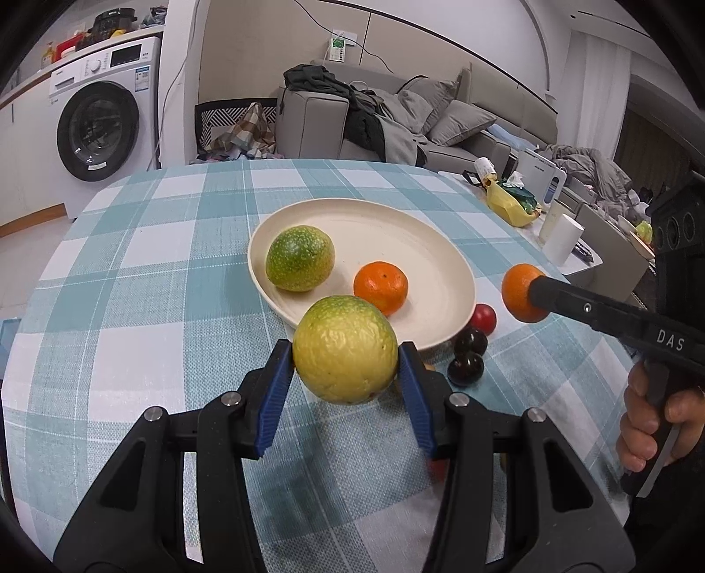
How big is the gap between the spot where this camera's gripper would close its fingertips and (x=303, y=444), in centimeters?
7.7

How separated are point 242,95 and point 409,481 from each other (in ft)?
6.470

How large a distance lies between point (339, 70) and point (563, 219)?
61.20 inches

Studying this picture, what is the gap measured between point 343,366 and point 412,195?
17.54 inches

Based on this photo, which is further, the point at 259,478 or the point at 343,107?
the point at 343,107

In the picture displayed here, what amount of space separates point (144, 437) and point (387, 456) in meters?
0.150

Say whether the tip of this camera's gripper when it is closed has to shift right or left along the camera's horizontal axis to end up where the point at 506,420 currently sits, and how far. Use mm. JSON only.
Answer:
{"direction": "right", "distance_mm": 45}

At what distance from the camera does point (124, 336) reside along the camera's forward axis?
6.58 inches

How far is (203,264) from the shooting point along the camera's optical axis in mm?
250

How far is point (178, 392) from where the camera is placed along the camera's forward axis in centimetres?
15.0

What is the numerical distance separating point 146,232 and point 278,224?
7.00 inches

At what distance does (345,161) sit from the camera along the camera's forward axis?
546 millimetres

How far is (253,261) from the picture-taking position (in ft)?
0.737

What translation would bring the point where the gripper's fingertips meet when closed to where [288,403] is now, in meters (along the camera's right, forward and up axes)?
(-0.037, 0.036, -0.050)

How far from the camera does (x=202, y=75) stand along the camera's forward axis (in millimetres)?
1193

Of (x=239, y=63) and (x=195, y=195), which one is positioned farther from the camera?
(x=239, y=63)

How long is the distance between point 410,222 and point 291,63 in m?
1.747

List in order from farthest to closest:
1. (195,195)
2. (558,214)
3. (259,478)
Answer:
(558,214), (195,195), (259,478)

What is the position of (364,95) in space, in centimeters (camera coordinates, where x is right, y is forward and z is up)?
(10.5, 119.6, 95.7)

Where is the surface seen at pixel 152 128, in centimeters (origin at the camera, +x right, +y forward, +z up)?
(-99.2, 98.0, 76.6)

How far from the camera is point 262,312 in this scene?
0.725 ft

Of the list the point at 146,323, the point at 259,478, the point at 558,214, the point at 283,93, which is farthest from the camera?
the point at 283,93

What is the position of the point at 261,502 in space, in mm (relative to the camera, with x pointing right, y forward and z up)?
(-48, 110, -130)

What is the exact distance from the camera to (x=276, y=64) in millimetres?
1332

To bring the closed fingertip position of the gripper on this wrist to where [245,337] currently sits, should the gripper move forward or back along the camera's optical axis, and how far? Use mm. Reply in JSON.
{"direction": "forward", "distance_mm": 68}

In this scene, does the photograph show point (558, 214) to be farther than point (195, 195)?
Yes

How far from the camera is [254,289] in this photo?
0.784 feet
